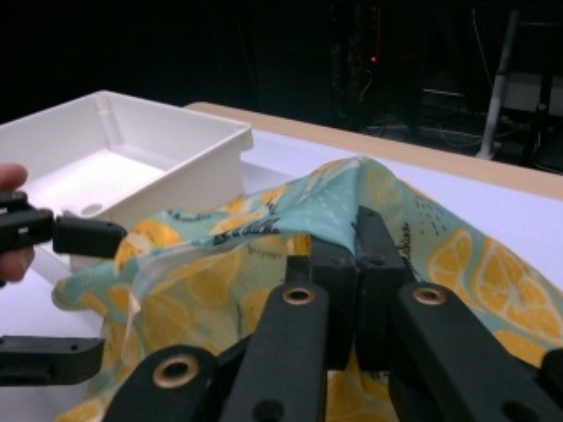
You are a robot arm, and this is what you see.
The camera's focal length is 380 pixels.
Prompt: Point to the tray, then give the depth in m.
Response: column 192, row 132, 0.471 m

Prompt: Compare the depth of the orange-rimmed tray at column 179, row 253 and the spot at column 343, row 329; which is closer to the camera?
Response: I don't see the orange-rimmed tray anywhere in the frame.

